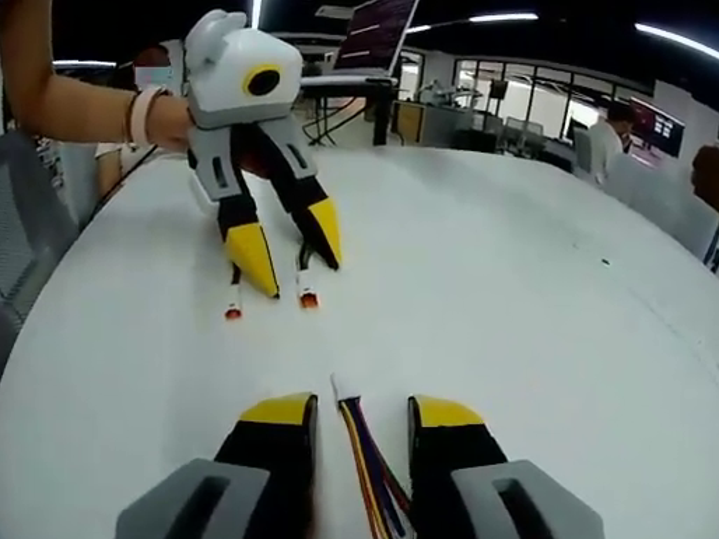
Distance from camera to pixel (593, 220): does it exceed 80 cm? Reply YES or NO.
NO

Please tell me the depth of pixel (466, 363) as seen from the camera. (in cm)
15.0 cm

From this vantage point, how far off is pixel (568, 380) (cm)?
13.8 cm

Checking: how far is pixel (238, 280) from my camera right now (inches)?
7.5 in

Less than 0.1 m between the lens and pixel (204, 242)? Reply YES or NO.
NO

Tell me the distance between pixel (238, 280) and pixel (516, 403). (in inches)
7.4 in

